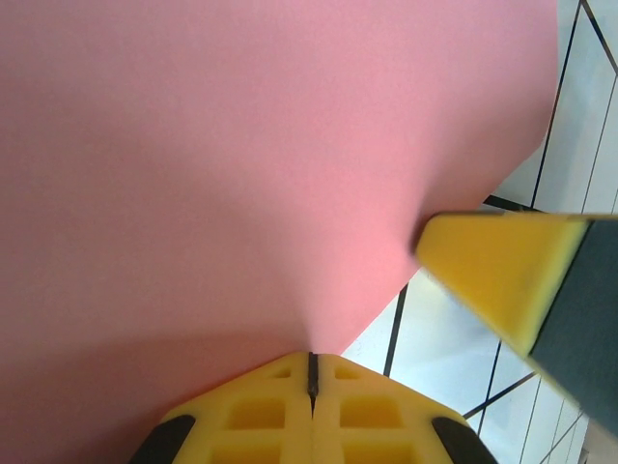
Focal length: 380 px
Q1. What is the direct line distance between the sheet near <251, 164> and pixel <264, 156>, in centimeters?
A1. 0.3 centimeters

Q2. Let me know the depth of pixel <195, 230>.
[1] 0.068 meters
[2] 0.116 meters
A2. [1]

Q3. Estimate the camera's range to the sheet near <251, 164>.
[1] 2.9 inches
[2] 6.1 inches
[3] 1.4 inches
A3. [1]

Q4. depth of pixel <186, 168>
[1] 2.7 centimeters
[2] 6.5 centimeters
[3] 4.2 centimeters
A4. [2]

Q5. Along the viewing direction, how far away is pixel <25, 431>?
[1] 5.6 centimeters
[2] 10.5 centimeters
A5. [1]

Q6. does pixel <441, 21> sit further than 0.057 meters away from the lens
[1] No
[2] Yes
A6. [2]

